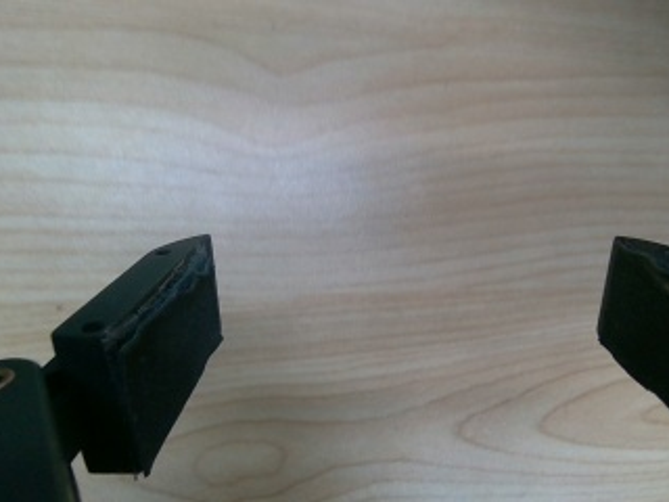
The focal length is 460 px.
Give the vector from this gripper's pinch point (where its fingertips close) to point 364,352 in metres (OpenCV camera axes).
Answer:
(-0.008, 0.024, 0.027)

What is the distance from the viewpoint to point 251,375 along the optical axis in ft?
0.44

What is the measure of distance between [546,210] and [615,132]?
0.04m

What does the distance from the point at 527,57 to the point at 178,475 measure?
17.9 cm

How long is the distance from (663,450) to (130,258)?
185 millimetres

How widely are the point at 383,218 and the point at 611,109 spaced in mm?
99

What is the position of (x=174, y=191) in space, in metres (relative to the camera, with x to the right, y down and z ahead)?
(-0.048, -0.018, 0.140)

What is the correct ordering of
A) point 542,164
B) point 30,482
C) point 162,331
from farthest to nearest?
point 542,164
point 162,331
point 30,482

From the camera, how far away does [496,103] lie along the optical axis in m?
0.16

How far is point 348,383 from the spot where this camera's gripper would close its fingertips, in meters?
0.04

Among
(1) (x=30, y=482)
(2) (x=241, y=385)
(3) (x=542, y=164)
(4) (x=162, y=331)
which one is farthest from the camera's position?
(3) (x=542, y=164)

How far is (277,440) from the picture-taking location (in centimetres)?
13.3

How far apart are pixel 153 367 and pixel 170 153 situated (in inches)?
3.38

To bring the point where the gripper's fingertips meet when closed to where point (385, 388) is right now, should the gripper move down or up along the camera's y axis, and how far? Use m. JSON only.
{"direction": "down", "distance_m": 0.035}

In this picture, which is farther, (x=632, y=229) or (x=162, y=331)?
(x=632, y=229)

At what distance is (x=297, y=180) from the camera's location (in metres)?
0.14

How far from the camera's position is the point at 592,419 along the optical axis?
0.477 feet

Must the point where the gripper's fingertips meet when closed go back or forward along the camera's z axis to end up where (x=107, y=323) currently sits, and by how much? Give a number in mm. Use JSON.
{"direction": "back", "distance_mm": 45}

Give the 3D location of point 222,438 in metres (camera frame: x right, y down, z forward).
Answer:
(-0.032, 0.054, 0.132)

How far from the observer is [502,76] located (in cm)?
15.9

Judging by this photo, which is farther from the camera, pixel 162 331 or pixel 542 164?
pixel 542 164

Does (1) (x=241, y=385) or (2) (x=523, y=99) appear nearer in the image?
(1) (x=241, y=385)

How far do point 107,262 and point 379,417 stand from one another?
92 mm

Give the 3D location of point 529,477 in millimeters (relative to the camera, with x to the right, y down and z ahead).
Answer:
(62, 73, 140)

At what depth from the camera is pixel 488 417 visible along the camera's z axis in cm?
14.1

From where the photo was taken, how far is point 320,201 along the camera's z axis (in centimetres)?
14.5

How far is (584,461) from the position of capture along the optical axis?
14.3cm
